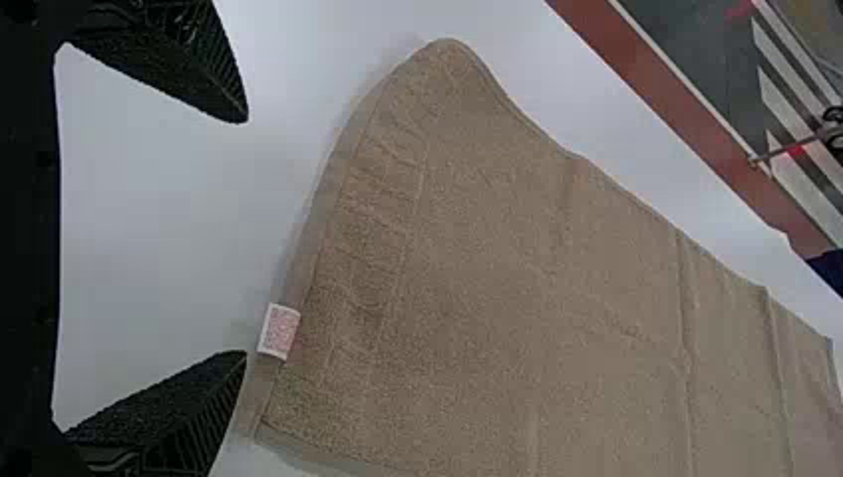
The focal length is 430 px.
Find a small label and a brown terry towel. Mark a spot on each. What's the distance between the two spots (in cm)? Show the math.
Small label: at (283, 318), depth ≈ 24.3 cm
Brown terry towel: at (533, 340), depth ≈ 34.1 cm
Difference in the image plane ≈ 17.1 cm
Depth difference = 34.1 - 24.3 = 9.8 cm
Distance = sqrt(difference in the image plane^2 + depth difference^2) = sqrt(17.1^2 + 9.8^2) = 19.7 cm
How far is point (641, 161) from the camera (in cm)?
53.1
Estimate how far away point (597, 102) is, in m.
0.52
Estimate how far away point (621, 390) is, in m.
0.38
